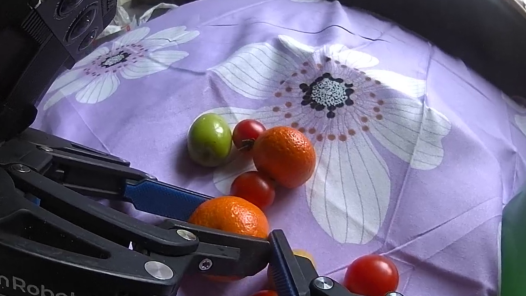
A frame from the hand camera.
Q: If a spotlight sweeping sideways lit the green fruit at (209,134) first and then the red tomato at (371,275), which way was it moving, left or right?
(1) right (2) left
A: (1)
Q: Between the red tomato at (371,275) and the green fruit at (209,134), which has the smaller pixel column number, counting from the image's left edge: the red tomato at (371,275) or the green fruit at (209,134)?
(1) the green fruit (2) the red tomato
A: (1)
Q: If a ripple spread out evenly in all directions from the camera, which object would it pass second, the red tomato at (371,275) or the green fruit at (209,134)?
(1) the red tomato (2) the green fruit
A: (2)
